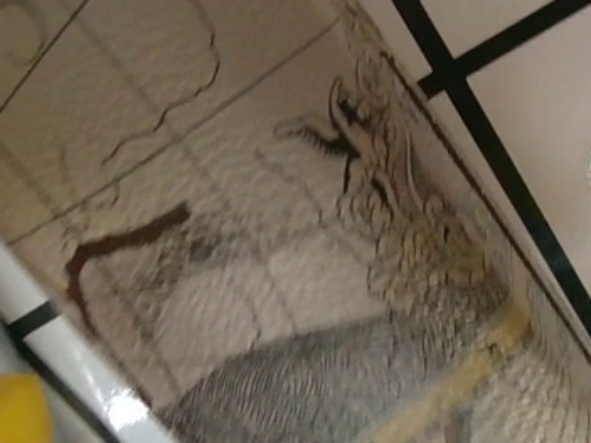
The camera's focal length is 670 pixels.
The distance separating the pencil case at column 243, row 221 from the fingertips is 31mm.
